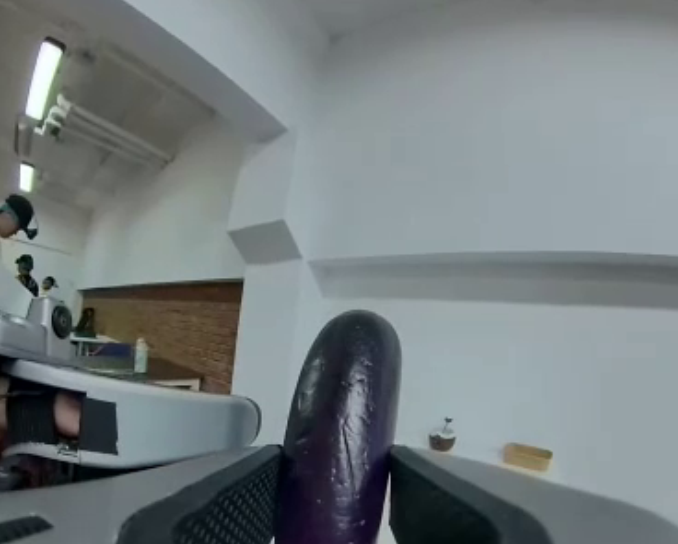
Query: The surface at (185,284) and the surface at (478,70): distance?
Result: 2.50 meters
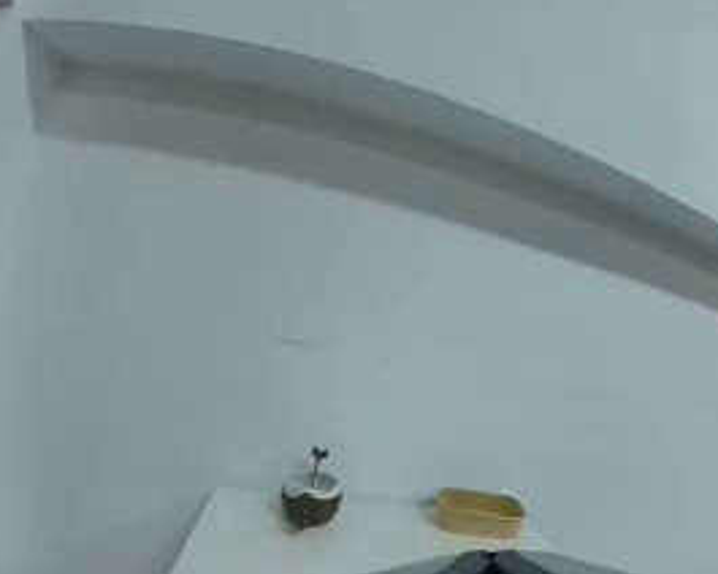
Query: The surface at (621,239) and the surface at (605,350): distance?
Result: 0.28 meters
